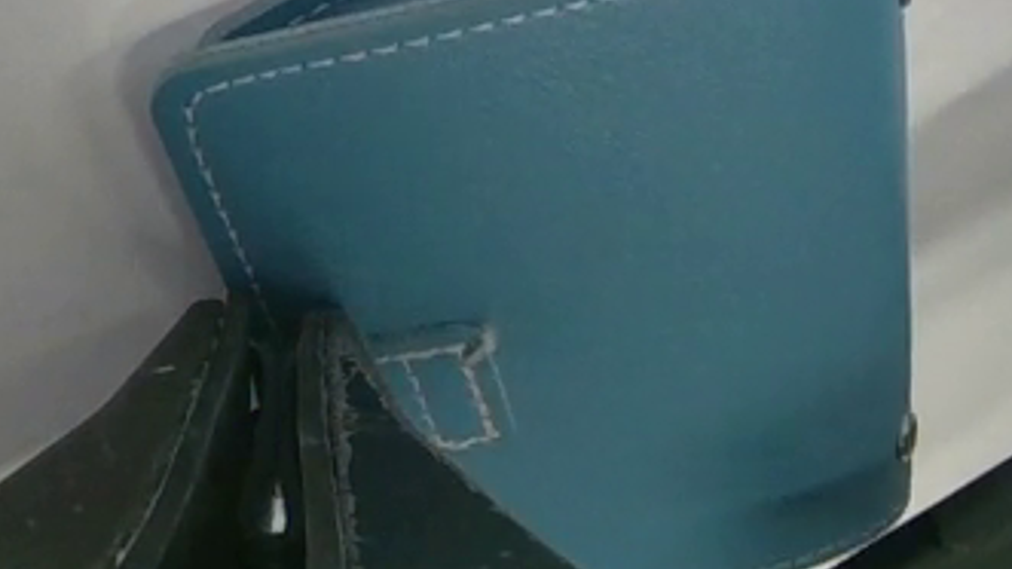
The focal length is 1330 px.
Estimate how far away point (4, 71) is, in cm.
12.8
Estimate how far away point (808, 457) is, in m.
0.164
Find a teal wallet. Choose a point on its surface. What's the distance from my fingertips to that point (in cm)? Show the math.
Where the fingertips would meet: at (281, 328), depth ≈ 14.9 cm
Teal wallet: at (536, 142), depth ≈ 13.3 cm
Ahead = object depth − fingertip depth = 13.3 − 14.9 = -1.6 cm
Right of the fingertips ≈ 2.6 cm
Down from the fingertips ≈ -2.0 cm
Straight-line distance = √(ahead² + right² + down²) = √((-1.6)² + 2.6² + (-2.0)²) = 3.6 cm
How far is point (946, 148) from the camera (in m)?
0.220
